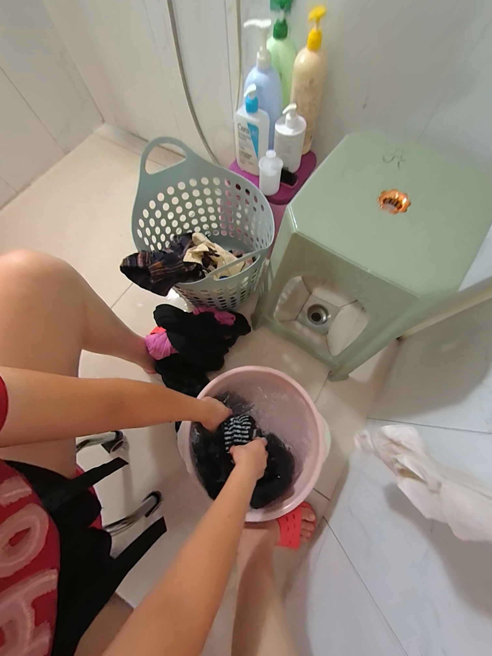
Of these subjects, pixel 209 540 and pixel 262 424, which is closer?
pixel 209 540

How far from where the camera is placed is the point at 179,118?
119.2 cm

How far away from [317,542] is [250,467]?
0.394 meters

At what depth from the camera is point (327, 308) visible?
0.869 metres

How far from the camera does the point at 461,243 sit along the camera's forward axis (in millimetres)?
514

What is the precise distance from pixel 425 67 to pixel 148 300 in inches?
39.74

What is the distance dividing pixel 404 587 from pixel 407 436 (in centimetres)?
28.3

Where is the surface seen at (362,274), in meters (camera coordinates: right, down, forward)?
(0.426, -0.196, 0.834)

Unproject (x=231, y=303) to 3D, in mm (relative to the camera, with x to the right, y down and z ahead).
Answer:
(-46, -80, 745)

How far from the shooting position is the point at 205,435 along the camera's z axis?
60.2 cm

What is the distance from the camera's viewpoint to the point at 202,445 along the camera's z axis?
0.595 metres

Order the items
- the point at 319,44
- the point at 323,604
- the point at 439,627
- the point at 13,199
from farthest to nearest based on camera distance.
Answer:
the point at 13,199, the point at 319,44, the point at 323,604, the point at 439,627

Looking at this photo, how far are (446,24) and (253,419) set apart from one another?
3.176ft

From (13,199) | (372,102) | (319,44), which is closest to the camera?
(319,44)

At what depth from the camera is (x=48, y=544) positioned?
0.242m

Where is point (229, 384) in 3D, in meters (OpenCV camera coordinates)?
(-0.050, 0.168, 0.679)

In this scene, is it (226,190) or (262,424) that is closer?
(262,424)

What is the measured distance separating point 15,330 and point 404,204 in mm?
648

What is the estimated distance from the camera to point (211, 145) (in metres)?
1.136

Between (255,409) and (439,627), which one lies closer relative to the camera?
(439,627)

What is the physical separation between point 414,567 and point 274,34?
1.132 metres

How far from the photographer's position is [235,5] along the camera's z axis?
1.943 ft

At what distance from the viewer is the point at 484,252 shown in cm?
66.0
